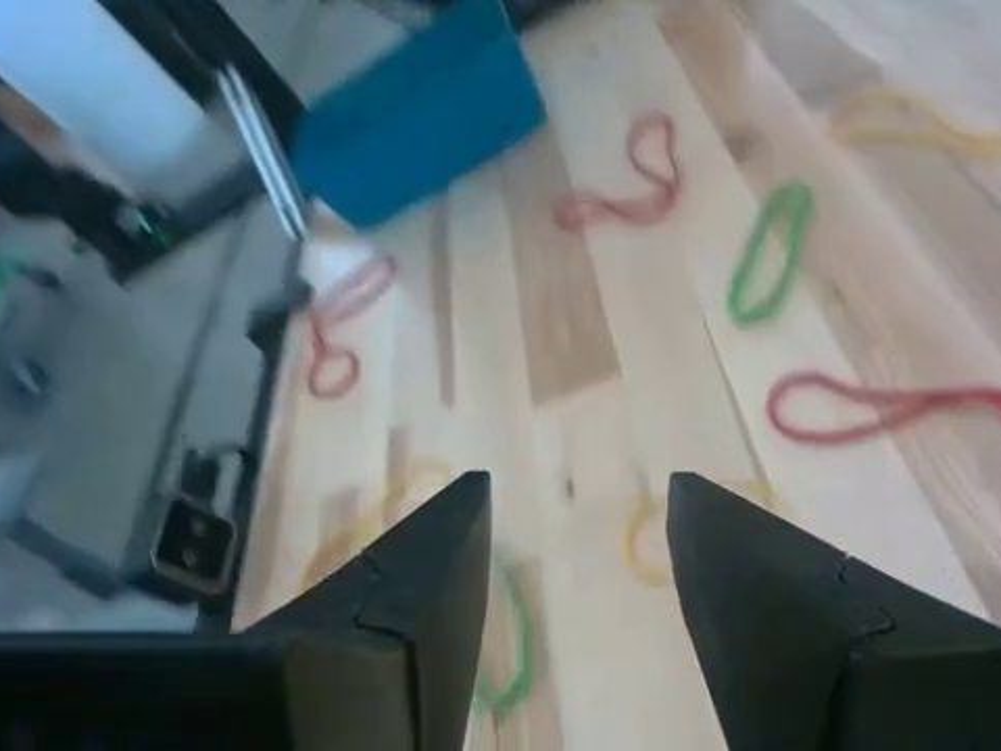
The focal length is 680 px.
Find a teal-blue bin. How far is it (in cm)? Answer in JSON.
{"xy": [428, 113], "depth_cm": 45.3}
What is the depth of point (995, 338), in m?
0.236
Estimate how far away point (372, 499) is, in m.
0.349
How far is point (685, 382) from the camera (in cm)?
29.2
